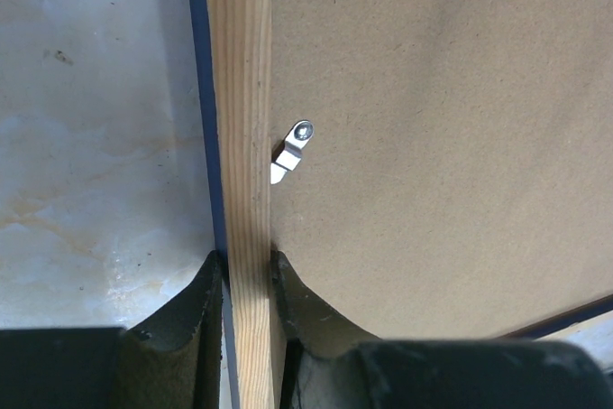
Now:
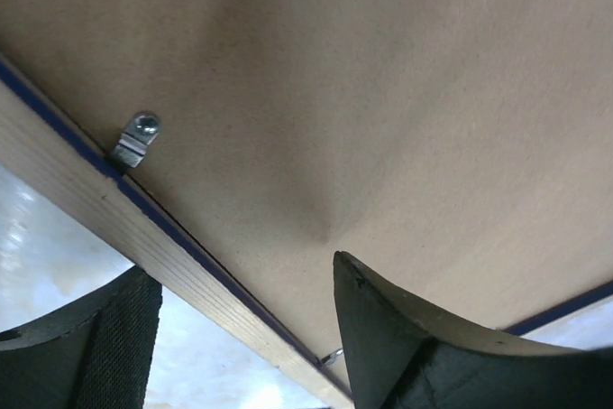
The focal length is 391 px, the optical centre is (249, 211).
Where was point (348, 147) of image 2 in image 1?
[378, 258]
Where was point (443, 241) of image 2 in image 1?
[486, 280]
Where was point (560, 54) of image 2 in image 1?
[519, 148]
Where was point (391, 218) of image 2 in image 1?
[432, 283]
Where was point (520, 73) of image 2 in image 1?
[493, 170]
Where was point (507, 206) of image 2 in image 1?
[533, 240]
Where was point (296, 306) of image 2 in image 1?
hidden
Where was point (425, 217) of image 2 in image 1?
[460, 272]
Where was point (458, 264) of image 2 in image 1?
[509, 290]
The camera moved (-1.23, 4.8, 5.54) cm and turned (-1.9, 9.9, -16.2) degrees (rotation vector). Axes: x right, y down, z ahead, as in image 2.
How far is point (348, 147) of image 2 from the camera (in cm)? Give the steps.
Match in image 1: (378, 258)
Lens distortion: small
Corrected for the turn = (378, 258) rotated by (1.9, -9.9, 16.2) degrees = (291, 267)
Parallax in y = 267 - 147 = 120 px
Pixels from centre = 267 - 211 = 56 px
Depth = (focal length × move down - pixels from centre × move ahead) / parallax = (391 × 4.8 - 56 × 5.54) / 120 = (1876.8 - 310.24) / 120 = 1566.56 / 120 = 13.1 cm
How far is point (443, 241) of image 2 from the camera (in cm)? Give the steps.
Match in image 1: (486, 280)
Lens distortion: small
Corrected for the turn = (486, 280) rotated by (1.9, -9.9, 16.2) degrees = (377, 311)
Parallax in y = 311 - 241 = 70 px
Pixels from centre = 311 - 211 = 100 px
Depth = (focal length × move down - pixels from centre × move ahead) / parallax = (391 × 4.8 - 100 × 5.54) / 70 = (1876.8 - 554) / 70 = 1322.8 / 70 = 18.9 cm
